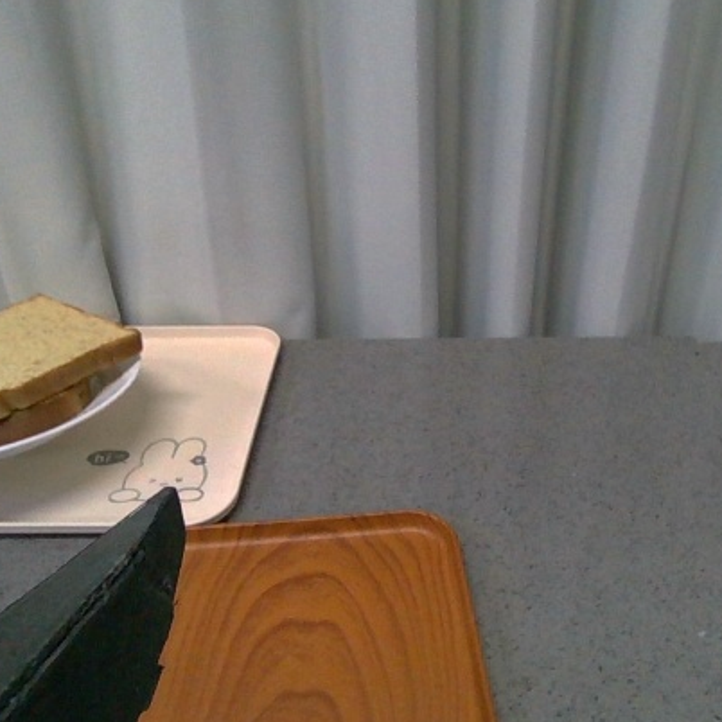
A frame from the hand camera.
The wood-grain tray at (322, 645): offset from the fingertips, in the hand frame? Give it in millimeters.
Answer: left 56 millimeters, down 281 millimeters, forward 189 millimeters
